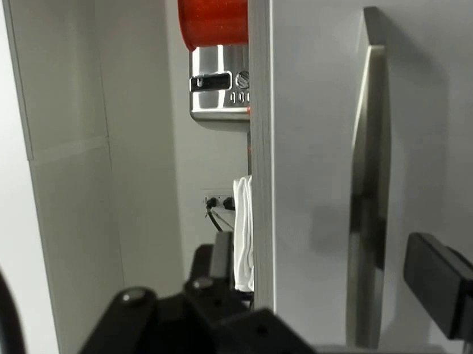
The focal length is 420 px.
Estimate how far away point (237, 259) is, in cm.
52.9
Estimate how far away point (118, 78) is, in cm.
108.5
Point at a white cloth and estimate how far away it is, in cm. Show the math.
Pixel: (242, 184)
Endpoints: (241, 177), (243, 291)
Apparent span = √((243 - 241)² + (291 - 177)²) = 114 px
Actual span ≈ 14.4 cm
Distance from the camera = focal length · actual span / apparent span = 420 · 14.4 / 114 = 53.1 cm
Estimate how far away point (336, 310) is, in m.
0.20
